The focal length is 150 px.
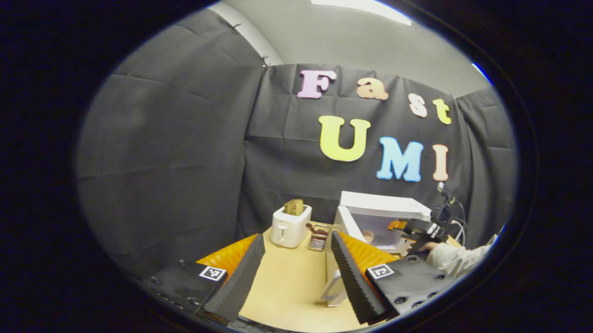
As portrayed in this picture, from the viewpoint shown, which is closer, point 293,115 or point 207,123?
point 207,123

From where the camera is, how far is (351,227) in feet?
1.153

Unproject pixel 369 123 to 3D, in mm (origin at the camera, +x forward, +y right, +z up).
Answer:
(920, 520, 374)

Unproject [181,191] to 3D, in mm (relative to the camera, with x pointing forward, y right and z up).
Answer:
(561, -566, -125)

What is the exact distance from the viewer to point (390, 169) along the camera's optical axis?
0.872 m

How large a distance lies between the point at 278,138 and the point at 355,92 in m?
0.742

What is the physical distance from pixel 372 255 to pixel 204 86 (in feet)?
3.288

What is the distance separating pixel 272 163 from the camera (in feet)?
3.246

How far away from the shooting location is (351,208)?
0.523m

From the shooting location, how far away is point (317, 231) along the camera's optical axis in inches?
23.06

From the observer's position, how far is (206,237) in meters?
0.679

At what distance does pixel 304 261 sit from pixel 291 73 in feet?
4.901

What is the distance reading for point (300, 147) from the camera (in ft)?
3.186

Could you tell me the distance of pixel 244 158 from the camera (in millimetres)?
1026

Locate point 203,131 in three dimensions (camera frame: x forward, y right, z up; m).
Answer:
(0.668, -0.507, 0.234)

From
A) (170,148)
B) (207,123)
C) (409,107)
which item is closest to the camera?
(170,148)

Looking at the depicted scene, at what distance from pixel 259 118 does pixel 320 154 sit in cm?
54.6

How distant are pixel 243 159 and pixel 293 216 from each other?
0.631 metres

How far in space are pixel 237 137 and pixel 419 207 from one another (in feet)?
3.748

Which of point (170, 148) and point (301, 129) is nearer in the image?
point (170, 148)

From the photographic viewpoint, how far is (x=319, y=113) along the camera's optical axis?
3.237 ft

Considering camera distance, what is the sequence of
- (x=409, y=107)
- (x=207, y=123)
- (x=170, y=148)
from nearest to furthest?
(x=170, y=148) → (x=207, y=123) → (x=409, y=107)

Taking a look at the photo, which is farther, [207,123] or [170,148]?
[207,123]
